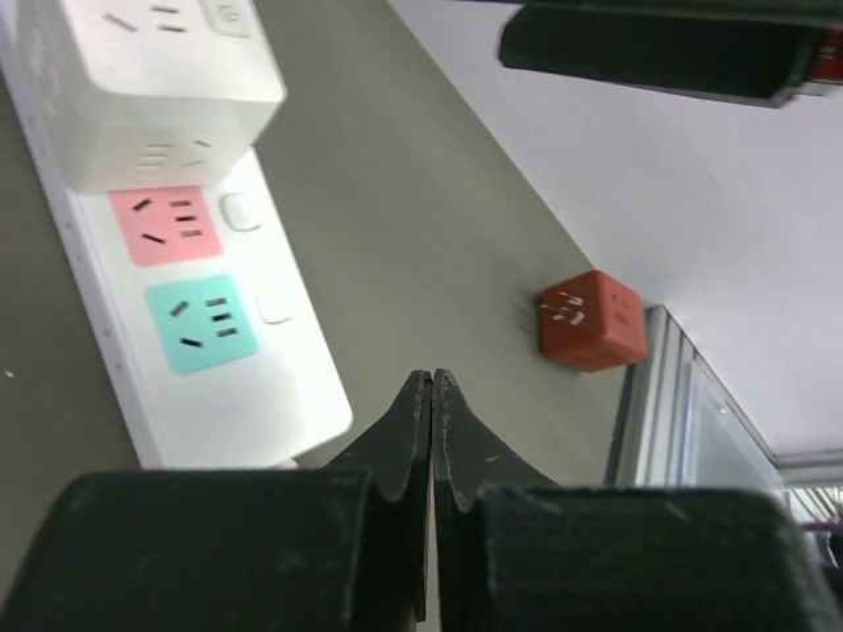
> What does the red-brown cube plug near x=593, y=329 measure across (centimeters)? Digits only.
7.6
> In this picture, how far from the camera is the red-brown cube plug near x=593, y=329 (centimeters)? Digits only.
35.1
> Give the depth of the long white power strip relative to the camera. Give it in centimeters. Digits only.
19.2
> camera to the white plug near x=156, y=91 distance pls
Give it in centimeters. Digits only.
14.2
